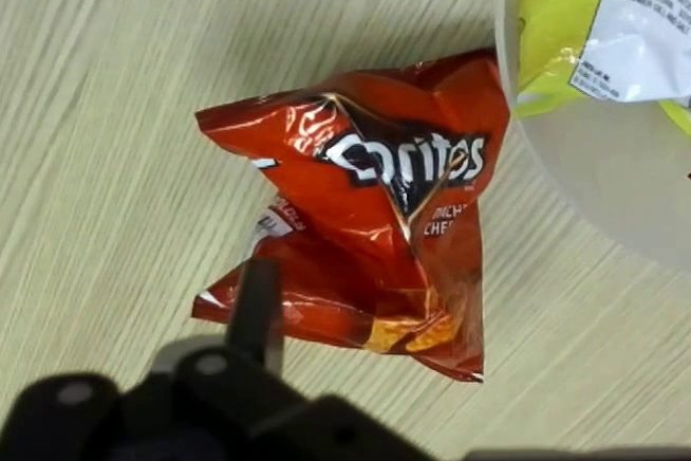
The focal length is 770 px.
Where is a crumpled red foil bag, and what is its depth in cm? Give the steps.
Pixel: (391, 223)
Edge pixels: (329, 345), (356, 71)
Apparent size = sqrt((356 - 329)^2 + (345 - 71)^2) = 275 px
Actual size: about 10.0 cm
Distance = focal length * actual size / apparent size = 770 * 10.0 / 275 = 28.0 cm
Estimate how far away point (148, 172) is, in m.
0.353
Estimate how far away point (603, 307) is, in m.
0.378
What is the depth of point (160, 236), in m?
0.372
